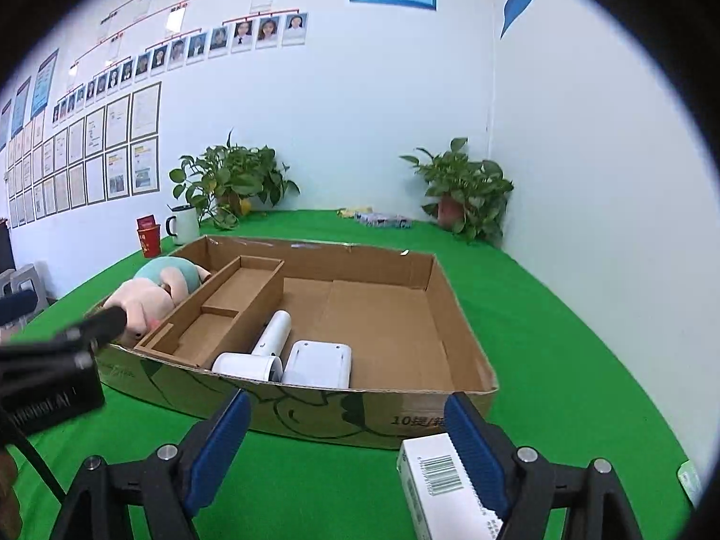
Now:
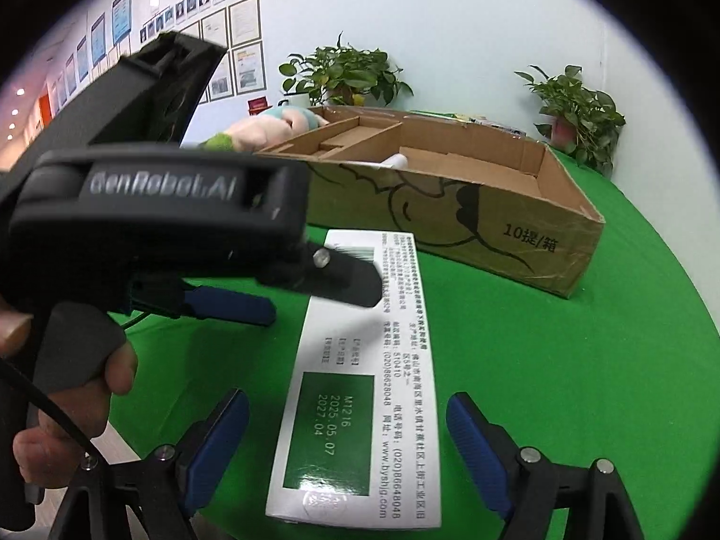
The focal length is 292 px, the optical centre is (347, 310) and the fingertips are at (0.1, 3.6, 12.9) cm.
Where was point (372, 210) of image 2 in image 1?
[259, 415]
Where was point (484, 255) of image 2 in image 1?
[374, 440]
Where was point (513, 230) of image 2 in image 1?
[401, 419]
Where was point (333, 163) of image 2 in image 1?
[213, 375]
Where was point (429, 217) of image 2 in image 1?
[316, 419]
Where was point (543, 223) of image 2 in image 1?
[432, 406]
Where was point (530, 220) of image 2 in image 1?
[417, 408]
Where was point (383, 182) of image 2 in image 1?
[266, 395]
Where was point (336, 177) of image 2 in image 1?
[217, 387]
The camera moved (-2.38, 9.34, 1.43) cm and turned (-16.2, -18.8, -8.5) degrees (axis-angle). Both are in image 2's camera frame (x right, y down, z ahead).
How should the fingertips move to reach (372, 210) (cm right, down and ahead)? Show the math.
Match in image 1: (259, 415)
Lens distortion: too large to triangulate
Depth ≈ 23.4 cm
Right of the camera ≈ 2.1 cm
Down from the camera ≈ -8.4 cm
From the fingertips = (right, down, depth) - fingertips = (2.1, -8.4, 23.4) - (0.1, 3.6, 12.9) = (2.0, -12.0, 10.5) cm
Is that point where the fingertips would close? no
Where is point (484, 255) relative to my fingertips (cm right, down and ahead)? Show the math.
Match in image 1: (374, 440)
Lens distortion: too large to triangulate
Depth ≈ 21.1 cm
Right of the camera ≈ 10.9 cm
Down from the camera ≈ -4.4 cm
From the fingertips = (right, down, depth) - fingertips = (10.9, -4.4, 21.1) - (0.1, 3.6, 12.9) = (10.8, -8.0, 8.2) cm
Is that point where the fingertips would close? no
